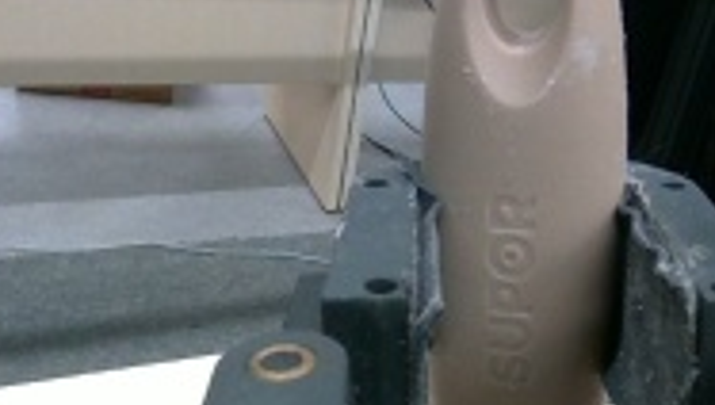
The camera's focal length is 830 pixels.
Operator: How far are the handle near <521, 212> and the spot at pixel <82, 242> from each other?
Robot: 1.82 m
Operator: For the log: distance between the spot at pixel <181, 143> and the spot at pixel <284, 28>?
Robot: 0.64 m
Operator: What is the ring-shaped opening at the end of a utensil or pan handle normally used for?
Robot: hanging it up
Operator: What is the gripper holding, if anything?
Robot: a beige handle with raised lettering
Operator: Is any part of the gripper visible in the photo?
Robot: Yes, dark gripper parts are visible.
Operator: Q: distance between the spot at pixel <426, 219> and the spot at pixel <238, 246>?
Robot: 1.80 m
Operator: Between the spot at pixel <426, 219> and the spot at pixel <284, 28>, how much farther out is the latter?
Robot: 1.65 m
